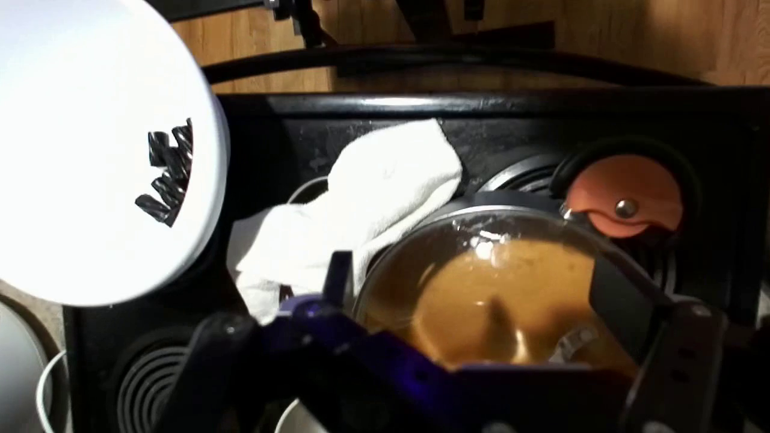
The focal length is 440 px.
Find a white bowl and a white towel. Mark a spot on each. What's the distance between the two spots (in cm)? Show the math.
White bowl: pixel (103, 82), depth ~ 44.2 cm
White towel: pixel (397, 170), depth ~ 41.4 cm
Difference across the image ~ 30.8 cm
Depth difference = 44.2 - 41.4 = 2.8 cm
Straight-line distance = sqrt(difference across the image**2 + depth difference**2) = sqrt(30.8**2 + 2.8**2) = 30.9 cm
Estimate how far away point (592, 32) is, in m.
1.25
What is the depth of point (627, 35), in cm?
124.0
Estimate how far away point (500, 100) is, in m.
0.42
